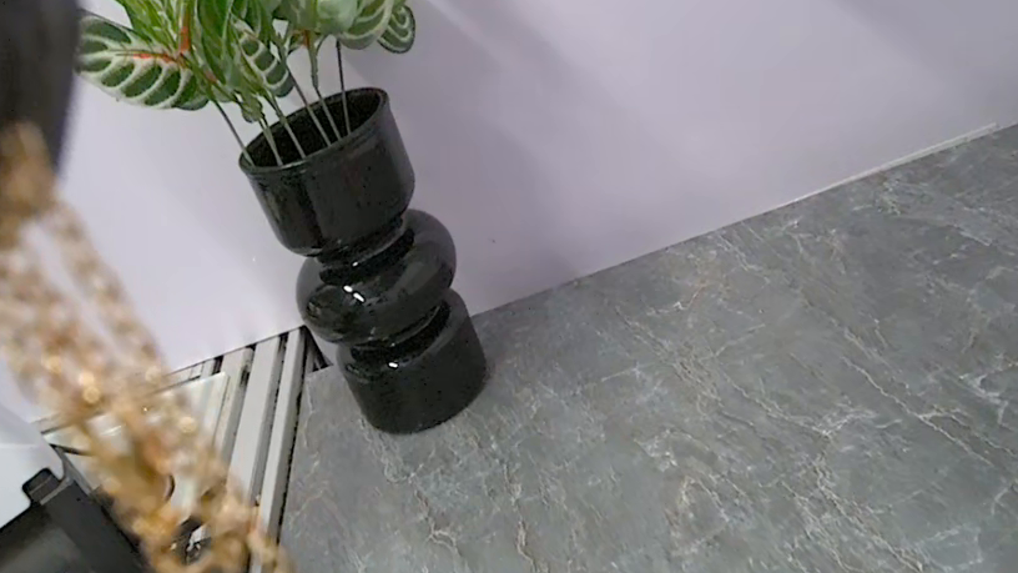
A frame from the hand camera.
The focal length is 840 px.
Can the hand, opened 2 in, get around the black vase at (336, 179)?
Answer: nope
